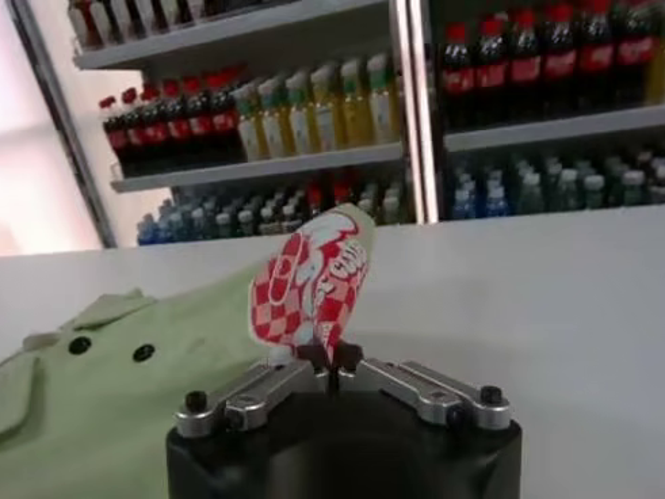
- Which one is more distant from the lens: the spot at pixel (62,64) or the spot at pixel (30,334)?
A) the spot at pixel (62,64)
B) the spot at pixel (30,334)
- A
- Is the spot at pixel (365,298) less than 16 cm away from where the picture was taken?
A) No
B) Yes
- A
- Checking: how far is the spot at pixel (113,278) from my camera right now?
A) 46.8 cm
B) 26.0 cm
- A
